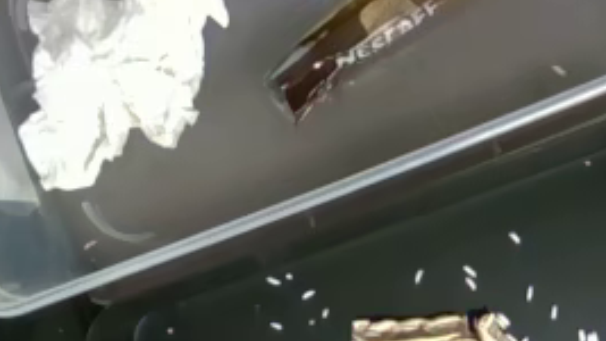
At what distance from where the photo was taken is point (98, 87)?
1.019ft

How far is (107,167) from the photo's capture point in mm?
350

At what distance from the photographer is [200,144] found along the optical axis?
13.74 inches

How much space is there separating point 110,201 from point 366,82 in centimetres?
13.2

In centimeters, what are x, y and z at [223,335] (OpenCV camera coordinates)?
(-3.8, 7.8, 34.1)

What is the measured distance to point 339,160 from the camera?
0.343 meters

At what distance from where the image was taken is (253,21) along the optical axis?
35.3 cm

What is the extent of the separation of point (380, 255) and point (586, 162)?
0.311ft

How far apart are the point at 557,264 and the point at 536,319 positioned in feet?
0.082

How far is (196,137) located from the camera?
349 mm

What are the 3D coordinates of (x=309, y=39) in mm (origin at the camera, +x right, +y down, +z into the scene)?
(1, -55, 326)

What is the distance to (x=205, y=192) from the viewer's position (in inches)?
13.63

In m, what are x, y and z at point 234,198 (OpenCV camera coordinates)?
(-0.033, 0.013, 0.345)

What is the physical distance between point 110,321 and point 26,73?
13.1 cm

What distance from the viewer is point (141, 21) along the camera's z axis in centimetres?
31.1

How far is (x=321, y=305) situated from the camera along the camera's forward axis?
338 millimetres

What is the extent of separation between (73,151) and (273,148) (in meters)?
0.091
